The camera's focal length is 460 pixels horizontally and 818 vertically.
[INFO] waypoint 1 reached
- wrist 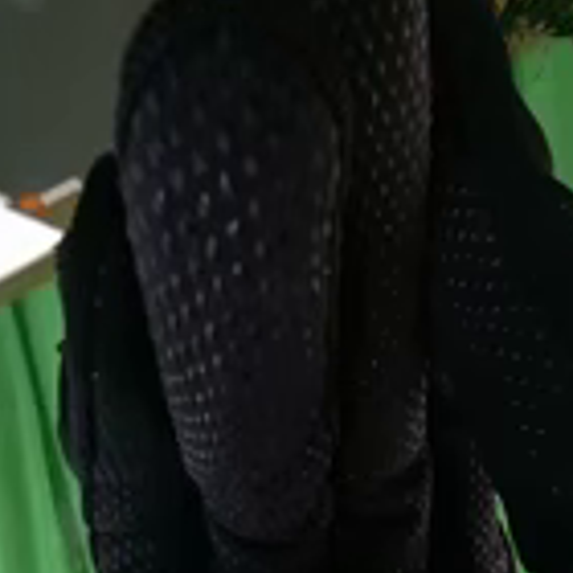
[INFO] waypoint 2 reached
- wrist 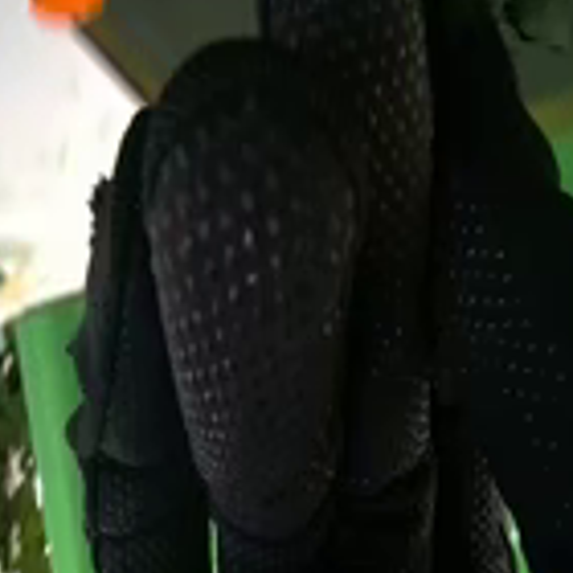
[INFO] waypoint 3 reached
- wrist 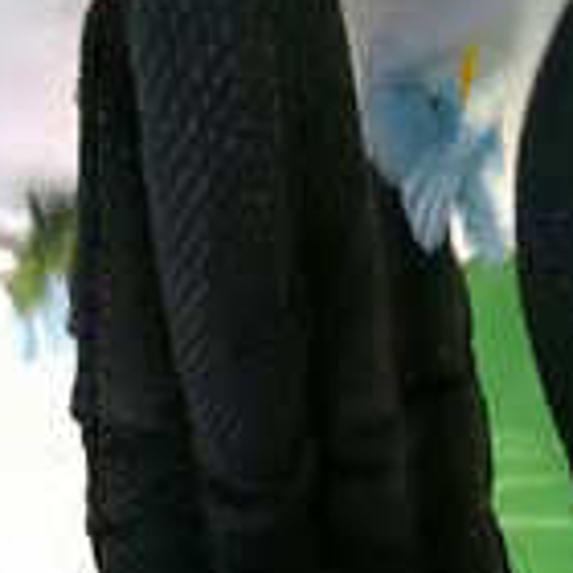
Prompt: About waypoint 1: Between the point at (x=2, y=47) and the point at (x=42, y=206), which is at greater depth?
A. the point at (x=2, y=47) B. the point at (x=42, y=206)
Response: B

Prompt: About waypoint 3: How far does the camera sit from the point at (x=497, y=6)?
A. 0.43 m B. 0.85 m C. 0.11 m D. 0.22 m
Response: C

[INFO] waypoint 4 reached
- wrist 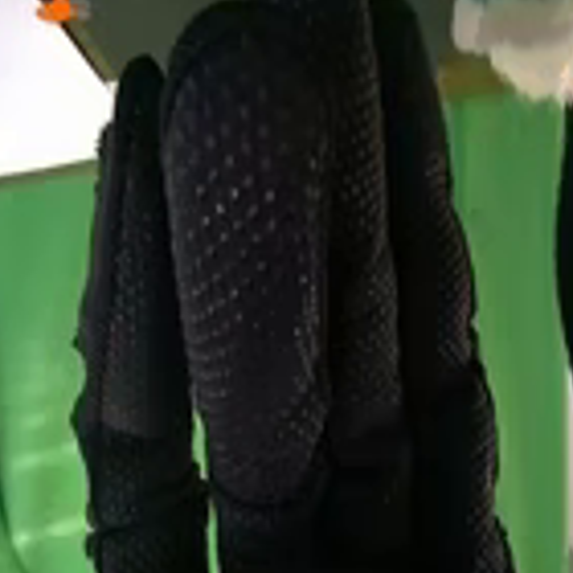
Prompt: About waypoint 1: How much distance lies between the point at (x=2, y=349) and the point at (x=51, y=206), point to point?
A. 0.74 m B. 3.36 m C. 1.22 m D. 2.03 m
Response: C

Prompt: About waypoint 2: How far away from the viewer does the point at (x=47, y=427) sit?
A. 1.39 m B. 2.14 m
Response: A

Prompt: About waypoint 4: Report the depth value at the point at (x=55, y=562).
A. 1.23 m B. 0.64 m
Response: A

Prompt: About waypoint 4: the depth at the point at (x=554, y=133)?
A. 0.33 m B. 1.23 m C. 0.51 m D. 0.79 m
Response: B

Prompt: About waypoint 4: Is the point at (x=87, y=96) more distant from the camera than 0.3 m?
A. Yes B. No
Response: B

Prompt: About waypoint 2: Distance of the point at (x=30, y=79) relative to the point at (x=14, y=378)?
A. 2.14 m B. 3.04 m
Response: B

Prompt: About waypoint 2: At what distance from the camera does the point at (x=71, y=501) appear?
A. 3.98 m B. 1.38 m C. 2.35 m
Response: B

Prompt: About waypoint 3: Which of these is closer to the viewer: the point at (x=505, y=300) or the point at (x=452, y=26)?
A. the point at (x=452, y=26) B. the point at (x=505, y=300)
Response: A

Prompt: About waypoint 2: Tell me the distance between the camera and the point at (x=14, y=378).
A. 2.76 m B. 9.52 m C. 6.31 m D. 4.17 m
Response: A

